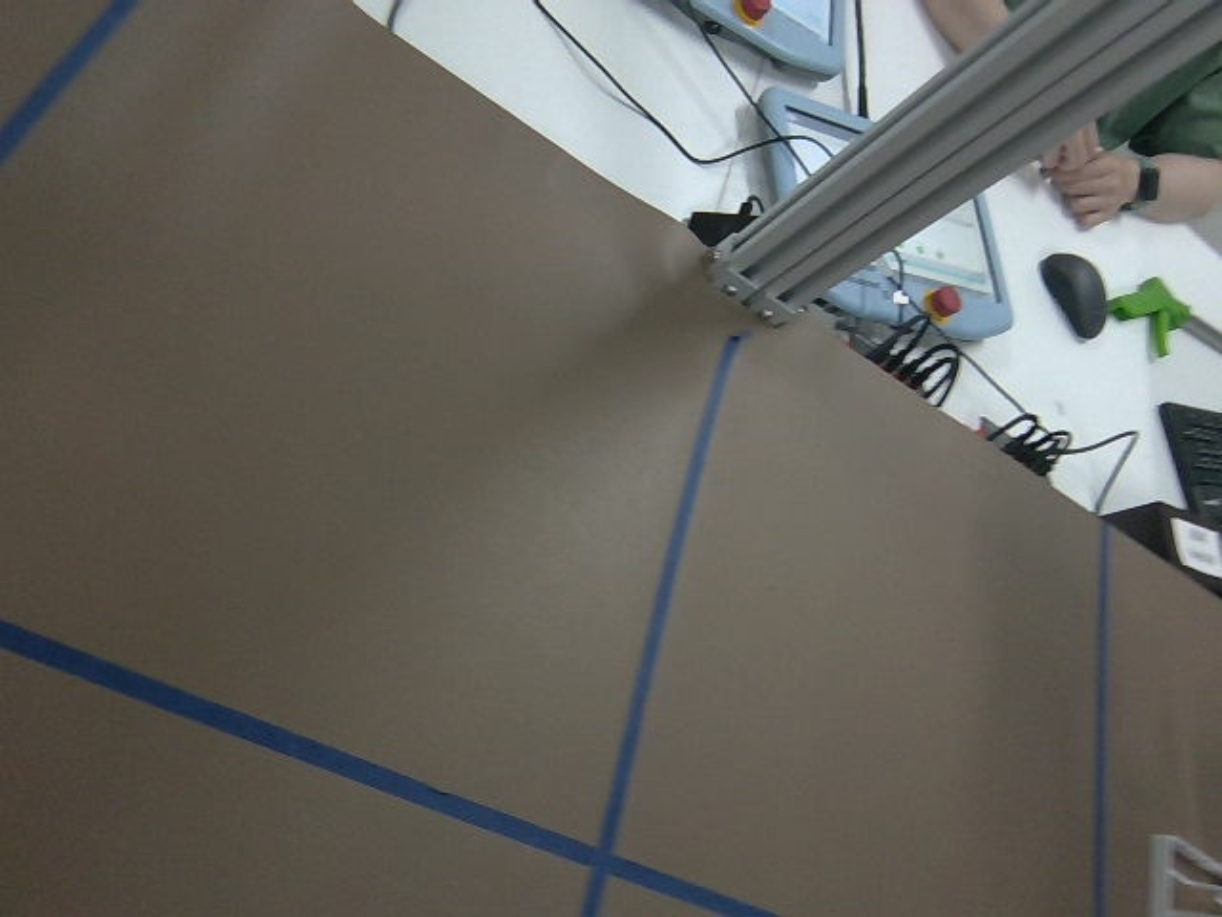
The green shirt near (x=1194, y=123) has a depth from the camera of 44.5 in.
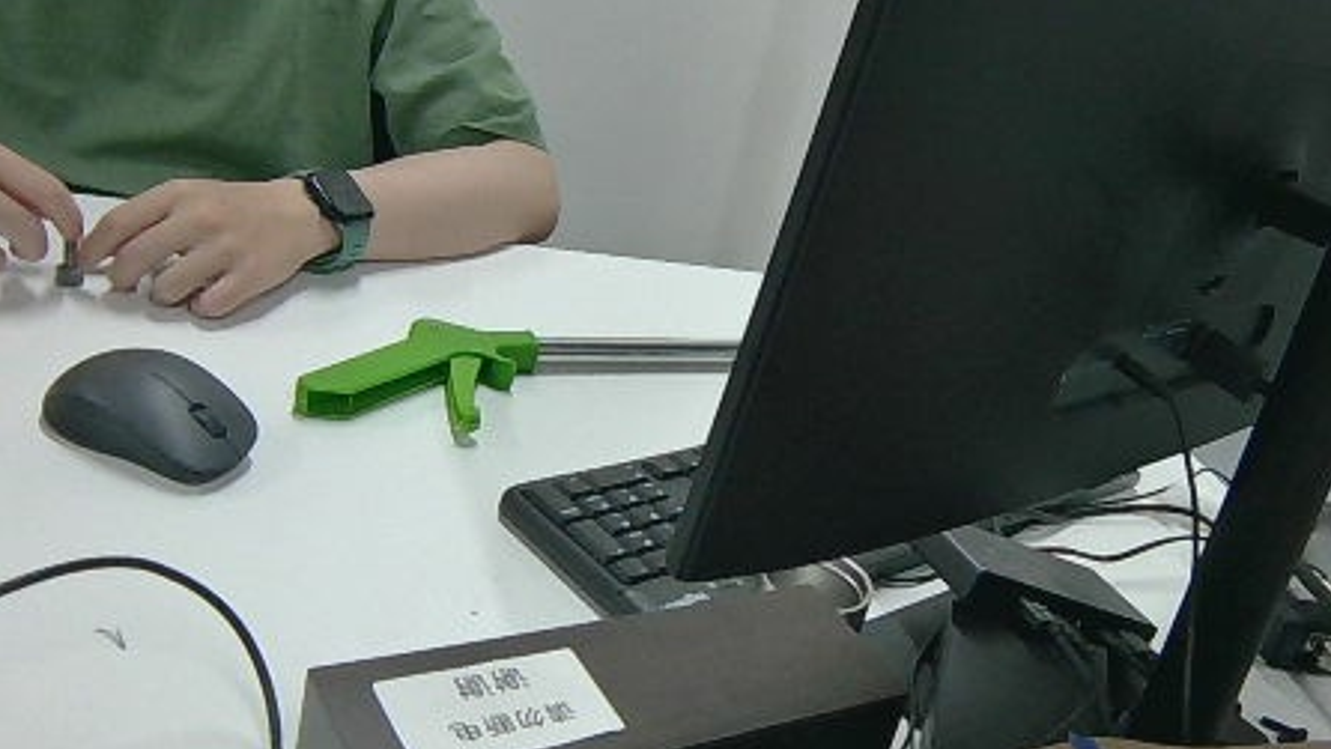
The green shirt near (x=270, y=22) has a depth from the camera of 40.7 in.
